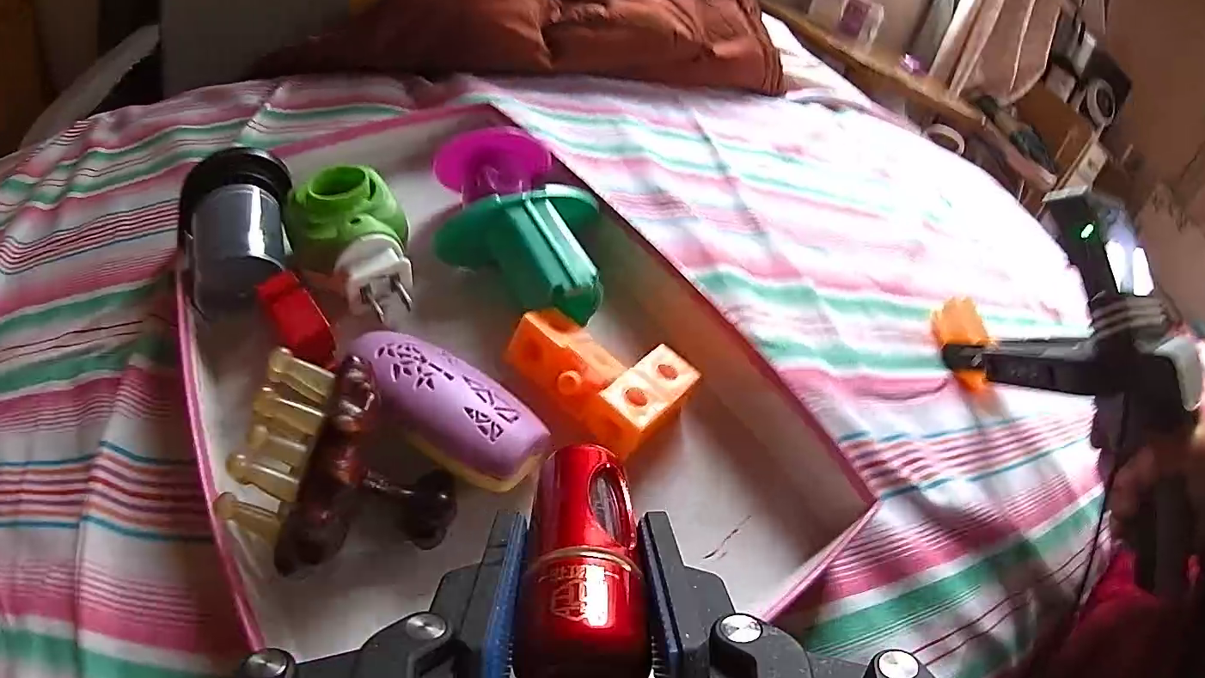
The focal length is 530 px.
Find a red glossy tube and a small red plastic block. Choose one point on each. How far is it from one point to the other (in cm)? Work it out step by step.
Red glossy tube: pixel (580, 657), depth ≈ 8.3 cm
Small red plastic block: pixel (298, 320), depth ≈ 16.1 cm
Difference in the image plane ≈ 11.9 cm
Depth difference = 16.1 - 8.3 = 7.8 cm
Distance = sqrt(difference in the image plane^2 + depth difference^2) = sqrt(11.9^2 + 7.8^2) = 14.2 cm
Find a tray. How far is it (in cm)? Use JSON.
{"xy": [761, 498], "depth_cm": 18.7}
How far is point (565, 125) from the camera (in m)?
0.35
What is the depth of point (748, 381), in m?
0.20
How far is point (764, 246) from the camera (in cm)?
30.4
